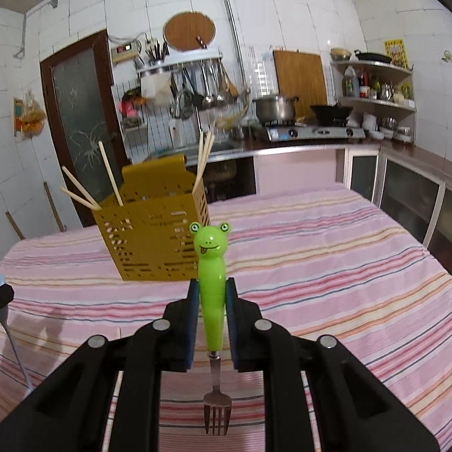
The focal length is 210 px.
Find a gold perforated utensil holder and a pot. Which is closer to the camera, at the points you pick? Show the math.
Gold perforated utensil holder: at (147, 236), depth ≈ 27.3 cm
Pot: at (272, 109), depth ≈ 105.5 cm
Depths: 27.3 < 105.5
Closer: gold perforated utensil holder
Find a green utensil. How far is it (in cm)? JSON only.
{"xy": [210, 239], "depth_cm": 10.9}
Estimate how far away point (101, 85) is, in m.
1.178
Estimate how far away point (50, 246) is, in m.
0.453
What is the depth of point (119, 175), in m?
1.564
